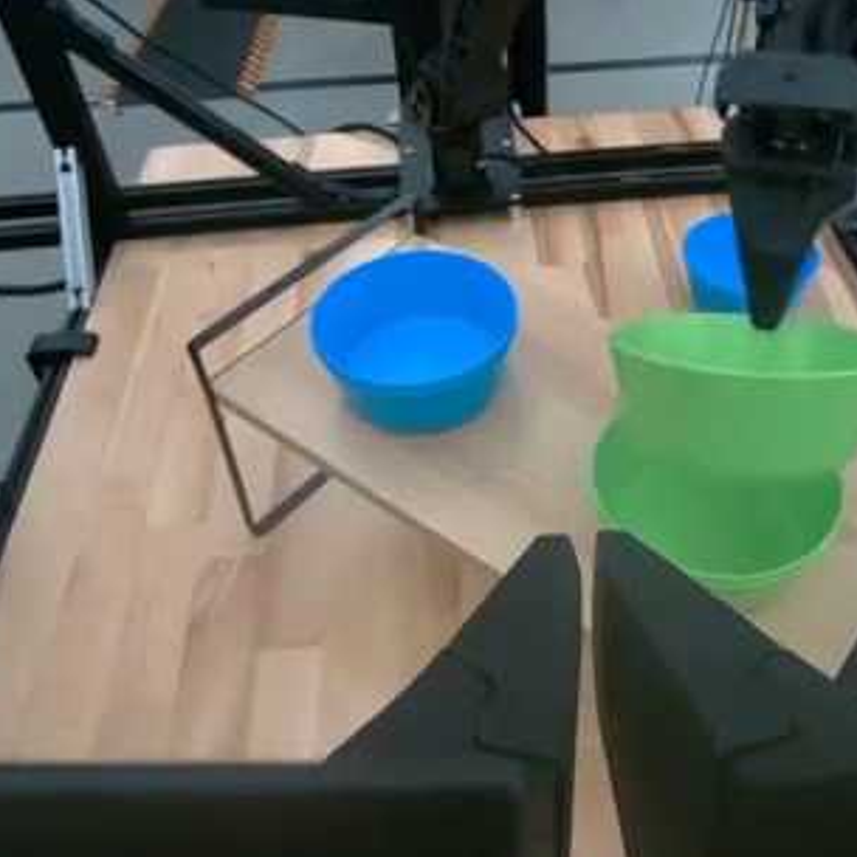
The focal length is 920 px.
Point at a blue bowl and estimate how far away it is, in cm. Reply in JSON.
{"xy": [415, 314], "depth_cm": 58.4}
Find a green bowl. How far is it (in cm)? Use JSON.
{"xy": [754, 404], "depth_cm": 38.7}
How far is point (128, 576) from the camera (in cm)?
64.6
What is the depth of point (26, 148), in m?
2.746
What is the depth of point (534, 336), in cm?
59.2
